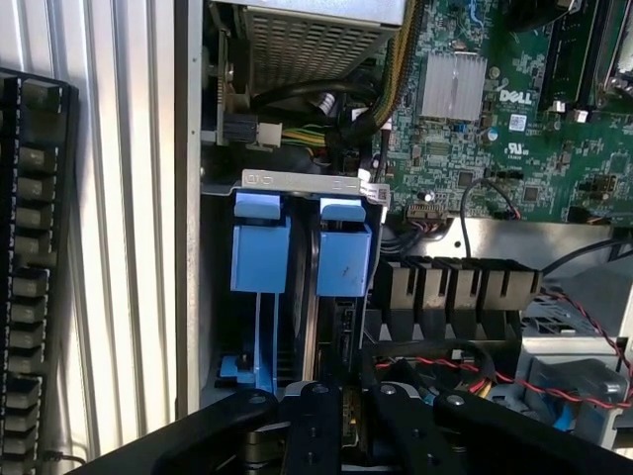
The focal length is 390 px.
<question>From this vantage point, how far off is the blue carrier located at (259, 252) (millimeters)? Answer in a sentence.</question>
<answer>In this image, the depth of the blue carrier located at (259, 252) is roughly 149 millimeters.</answer>
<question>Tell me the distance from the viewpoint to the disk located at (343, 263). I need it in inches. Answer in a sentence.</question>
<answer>From the lens, the disk located at (343, 263) is about 6.1 inches away.</answer>
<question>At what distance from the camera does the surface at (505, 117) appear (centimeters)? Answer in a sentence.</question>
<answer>The surface at (505, 117) appears at a camera distance of 29.3 centimeters.</answer>
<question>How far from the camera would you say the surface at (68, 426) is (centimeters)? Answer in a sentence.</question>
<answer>Measured from the camera, the surface at (68, 426) is 32.9 centimeters away.</answer>
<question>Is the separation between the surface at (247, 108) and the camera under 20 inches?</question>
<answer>yep</answer>
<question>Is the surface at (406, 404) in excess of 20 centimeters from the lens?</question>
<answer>nope</answer>
